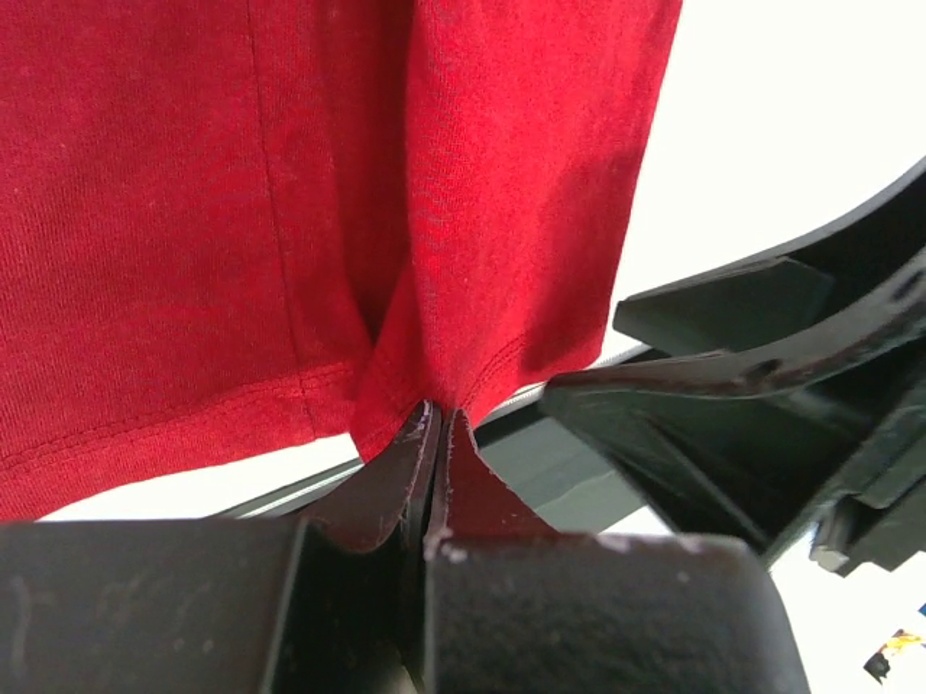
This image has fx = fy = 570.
The distance separating the red cloth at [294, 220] from the fingertips is 62 millimetres.
